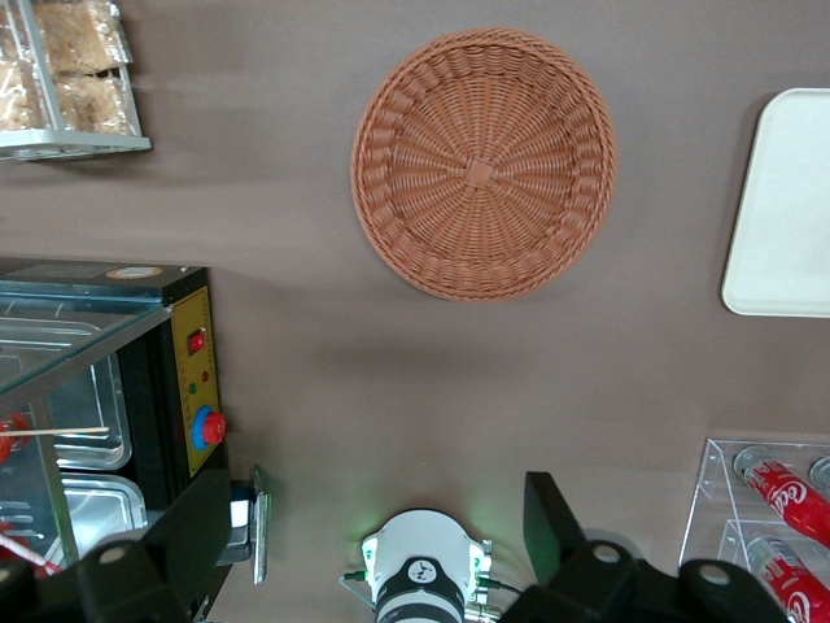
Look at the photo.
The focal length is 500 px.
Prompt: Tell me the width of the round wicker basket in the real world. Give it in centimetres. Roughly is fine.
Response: ~29cm

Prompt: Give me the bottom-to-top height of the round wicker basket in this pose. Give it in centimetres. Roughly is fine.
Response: ~6cm

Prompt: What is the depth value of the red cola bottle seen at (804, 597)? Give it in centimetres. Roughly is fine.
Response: ~61cm

